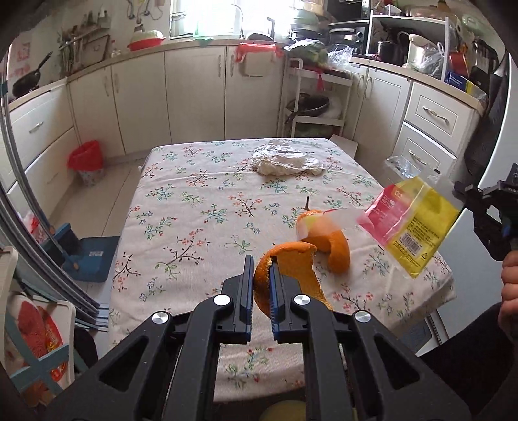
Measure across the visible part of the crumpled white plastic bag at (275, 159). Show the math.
Actual span ≈ 15.5 cm
Opposite edges: (250, 158), (322, 162)
Span in pixels = sqrt((322 - 250)^2 + (162 - 158)^2) = 72 px
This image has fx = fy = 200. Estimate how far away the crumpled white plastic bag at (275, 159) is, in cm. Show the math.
Depth = focal length * actual span / span in pixels = 200 * 15.5 / 72 = 43.1 cm
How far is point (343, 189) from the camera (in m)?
0.363
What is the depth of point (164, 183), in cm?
33.9
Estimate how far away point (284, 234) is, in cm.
27.3
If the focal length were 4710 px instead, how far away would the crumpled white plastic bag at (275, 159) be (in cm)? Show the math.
Depth = focal length * actual span / span in pixels = 4710 * 15.5 / 72 = 1014.0 cm
